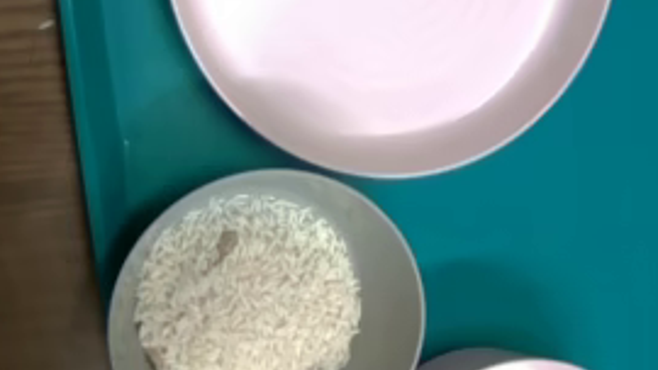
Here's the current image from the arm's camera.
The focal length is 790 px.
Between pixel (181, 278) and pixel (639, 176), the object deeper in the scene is pixel (639, 176).
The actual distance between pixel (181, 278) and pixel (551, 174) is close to 17.4cm.
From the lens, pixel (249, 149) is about 32.7cm away.
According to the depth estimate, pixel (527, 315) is 38.0cm from the camera.
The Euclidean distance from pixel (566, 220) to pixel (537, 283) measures 3.2cm.
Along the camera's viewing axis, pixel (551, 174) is 37.3cm out.
